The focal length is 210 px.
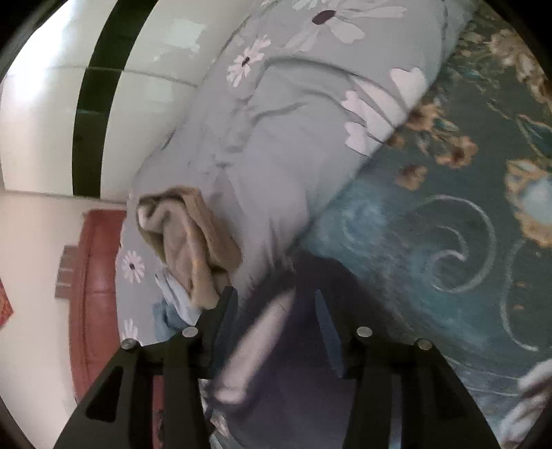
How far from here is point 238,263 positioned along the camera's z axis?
31.6cm

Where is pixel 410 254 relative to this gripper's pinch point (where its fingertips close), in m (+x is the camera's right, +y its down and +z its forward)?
(0.120, -0.023, 0.035)

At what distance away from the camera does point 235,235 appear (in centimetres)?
31.7

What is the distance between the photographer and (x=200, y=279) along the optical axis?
0.31 m

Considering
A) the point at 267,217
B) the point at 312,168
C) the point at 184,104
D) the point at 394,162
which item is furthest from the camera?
the point at 184,104

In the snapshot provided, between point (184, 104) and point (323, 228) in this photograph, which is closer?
point (323, 228)

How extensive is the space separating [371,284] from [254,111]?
0.977 feet

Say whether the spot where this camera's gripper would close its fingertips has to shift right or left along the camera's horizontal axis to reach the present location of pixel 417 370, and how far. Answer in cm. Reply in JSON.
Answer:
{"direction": "right", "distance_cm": 5.0}

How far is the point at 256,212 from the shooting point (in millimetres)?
282

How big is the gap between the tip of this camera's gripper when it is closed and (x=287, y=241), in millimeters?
146

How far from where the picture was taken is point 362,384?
5.2 cm

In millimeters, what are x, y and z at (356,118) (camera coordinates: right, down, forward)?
(81, -121, 178)

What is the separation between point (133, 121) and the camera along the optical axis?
1.02m

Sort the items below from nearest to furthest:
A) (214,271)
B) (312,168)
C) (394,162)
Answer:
(394,162) → (312,168) → (214,271)

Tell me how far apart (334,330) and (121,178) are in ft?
5.91

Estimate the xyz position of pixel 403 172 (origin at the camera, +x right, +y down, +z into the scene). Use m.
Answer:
(0.121, -0.063, 0.170)

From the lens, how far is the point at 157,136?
118.2cm

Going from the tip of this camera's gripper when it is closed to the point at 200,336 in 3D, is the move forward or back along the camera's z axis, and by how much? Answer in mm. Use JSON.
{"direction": "back", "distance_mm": 52}

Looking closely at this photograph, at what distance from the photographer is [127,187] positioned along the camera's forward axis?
1373 mm

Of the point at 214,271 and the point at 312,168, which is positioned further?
the point at 214,271

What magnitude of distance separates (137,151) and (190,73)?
65.7 centimetres

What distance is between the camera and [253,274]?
307 millimetres

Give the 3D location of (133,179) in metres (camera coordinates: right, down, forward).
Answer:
(-1.106, -0.459, 1.336)

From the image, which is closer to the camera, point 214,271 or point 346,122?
point 346,122

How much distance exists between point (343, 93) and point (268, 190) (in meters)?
0.15

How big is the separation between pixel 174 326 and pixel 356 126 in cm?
42.6

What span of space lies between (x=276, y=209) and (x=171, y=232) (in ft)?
0.71
